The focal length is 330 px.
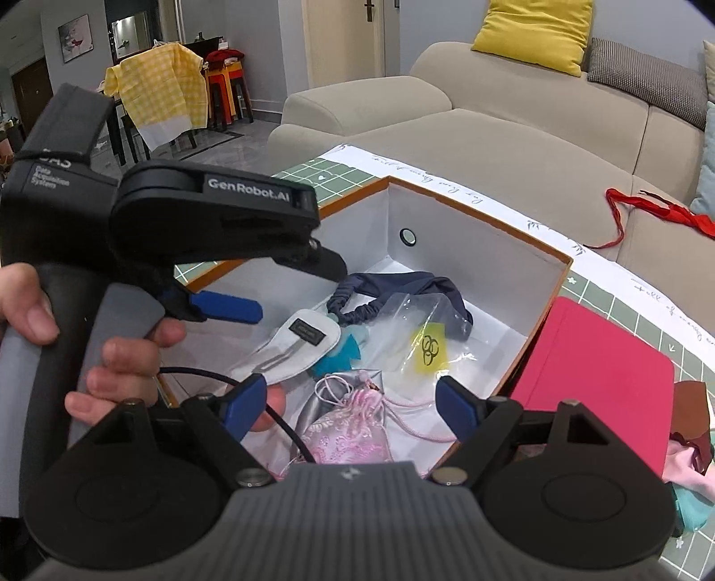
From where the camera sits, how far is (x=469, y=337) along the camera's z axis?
1.066 feet

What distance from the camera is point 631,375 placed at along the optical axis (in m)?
0.154

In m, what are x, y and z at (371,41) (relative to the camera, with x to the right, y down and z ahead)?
(0.168, -2.280, 2.303)

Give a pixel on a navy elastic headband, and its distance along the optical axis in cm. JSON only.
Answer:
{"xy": [384, 286], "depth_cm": 36.3}

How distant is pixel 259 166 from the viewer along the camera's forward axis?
1779 millimetres

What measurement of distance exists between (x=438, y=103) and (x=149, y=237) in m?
1.235

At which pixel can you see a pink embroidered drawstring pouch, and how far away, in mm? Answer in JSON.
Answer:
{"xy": [349, 438], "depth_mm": 221}

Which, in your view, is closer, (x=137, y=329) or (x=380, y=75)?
(x=137, y=329)

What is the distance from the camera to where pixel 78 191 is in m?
0.086

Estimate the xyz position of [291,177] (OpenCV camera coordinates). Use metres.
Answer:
(-0.118, -0.237, 0.610)

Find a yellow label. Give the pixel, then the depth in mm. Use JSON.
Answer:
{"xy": [425, 331], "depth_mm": 294}

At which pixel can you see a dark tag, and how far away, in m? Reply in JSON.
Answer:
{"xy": [307, 332], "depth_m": 0.294}

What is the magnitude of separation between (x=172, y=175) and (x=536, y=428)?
0.142m

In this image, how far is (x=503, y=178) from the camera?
1.983 feet

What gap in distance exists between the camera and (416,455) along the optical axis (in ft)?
0.798

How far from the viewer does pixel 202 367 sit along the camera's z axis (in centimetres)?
27.2

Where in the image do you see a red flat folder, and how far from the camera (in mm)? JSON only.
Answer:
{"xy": [595, 371], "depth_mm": 161}

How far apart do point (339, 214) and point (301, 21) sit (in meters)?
2.403

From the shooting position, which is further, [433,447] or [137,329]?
[433,447]

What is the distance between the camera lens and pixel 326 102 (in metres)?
0.863

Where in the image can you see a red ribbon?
[662, 210]

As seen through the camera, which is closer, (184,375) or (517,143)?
(184,375)

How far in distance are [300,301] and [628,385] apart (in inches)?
11.75
